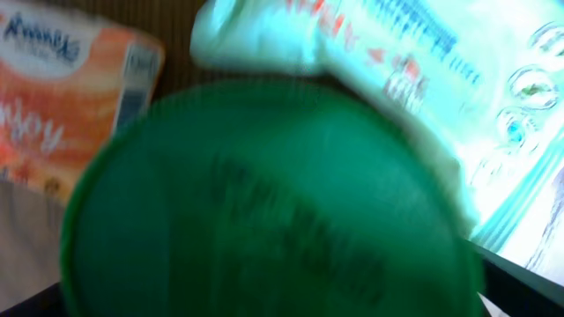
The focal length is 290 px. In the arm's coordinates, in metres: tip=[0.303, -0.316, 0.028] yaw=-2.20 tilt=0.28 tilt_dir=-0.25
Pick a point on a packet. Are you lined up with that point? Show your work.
Packet: pixel (488, 119)
Spot straight below the gripper: (288, 219)
Error right in the image: about 0.080 m
Error up in the image: about 0.047 m
Image right, in the arm's axes = (cos(yaw), sin(yaw)) = (cos(-2.20), sin(-2.20)) = (-0.589, -0.808)
Image up, in the arm's axes = (-sin(yaw), cos(yaw)) = (0.808, -0.589)
Move = error right * image right + error up * image up = 0.080 * (-0.589, -0.808) + 0.047 * (0.808, -0.589) = (-0.009, -0.092) m
Target = tip + move = (0.303, -0.316) + (-0.009, -0.092) = (0.294, -0.408) m
Length of the move = sqrt((-0.009)^2 + (-0.092)^2) = 0.092 m
Lined up (within 0.02 m)? 0.092 >= 0.02, so no
